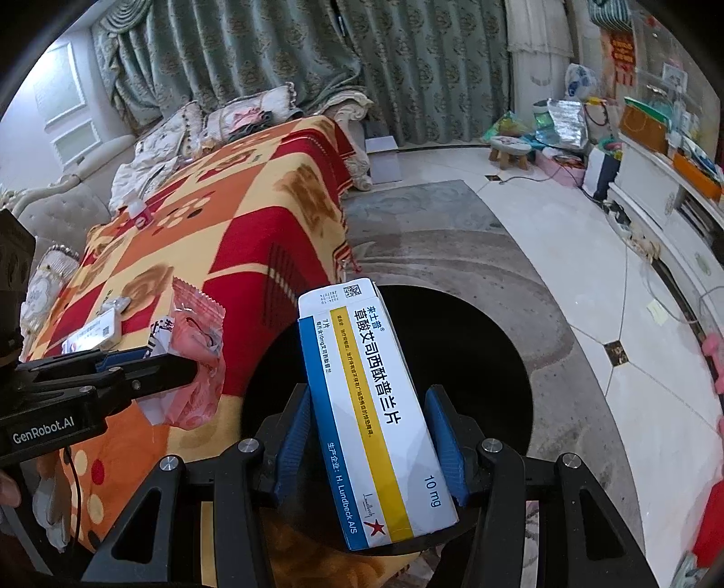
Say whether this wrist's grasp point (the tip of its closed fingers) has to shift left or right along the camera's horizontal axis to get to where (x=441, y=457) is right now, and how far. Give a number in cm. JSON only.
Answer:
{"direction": "right", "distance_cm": 2.6}

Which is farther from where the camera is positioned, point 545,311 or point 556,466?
point 545,311

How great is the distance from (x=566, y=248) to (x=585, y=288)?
0.212m

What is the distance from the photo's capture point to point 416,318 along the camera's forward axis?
9.19 inches

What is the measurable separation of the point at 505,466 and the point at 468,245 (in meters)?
0.989

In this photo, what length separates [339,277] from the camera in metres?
0.553

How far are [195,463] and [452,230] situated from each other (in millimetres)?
1094

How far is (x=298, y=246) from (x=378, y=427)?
302mm

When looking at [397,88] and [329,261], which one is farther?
[397,88]

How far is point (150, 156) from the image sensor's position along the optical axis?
122.6 centimetres

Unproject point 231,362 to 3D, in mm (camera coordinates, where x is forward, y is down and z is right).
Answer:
(199, 32, -103)

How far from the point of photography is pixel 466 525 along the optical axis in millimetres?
113

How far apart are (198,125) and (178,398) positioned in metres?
2.076

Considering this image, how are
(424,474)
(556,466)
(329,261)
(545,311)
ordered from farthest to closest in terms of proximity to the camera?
(545,311)
(329,261)
(424,474)
(556,466)

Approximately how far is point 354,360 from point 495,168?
1734 mm

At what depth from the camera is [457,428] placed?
84 millimetres

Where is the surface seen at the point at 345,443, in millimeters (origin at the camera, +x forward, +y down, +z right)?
(97, 45, -7)

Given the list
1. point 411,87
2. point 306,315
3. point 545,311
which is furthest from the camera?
point 411,87

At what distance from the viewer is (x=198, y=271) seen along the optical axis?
0.285 metres

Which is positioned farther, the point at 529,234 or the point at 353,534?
the point at 529,234

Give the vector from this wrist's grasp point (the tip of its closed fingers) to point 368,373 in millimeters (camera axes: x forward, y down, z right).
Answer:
(-18, -15, 1)

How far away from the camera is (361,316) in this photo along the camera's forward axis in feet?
0.416

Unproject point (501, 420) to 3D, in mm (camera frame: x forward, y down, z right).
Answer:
(169, 69, 95)

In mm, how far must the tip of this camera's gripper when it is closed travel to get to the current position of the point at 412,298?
119

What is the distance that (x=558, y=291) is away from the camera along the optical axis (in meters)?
0.749

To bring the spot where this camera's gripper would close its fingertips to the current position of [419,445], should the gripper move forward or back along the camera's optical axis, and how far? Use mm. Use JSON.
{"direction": "back", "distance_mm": 36}

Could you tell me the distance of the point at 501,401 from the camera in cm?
17.6
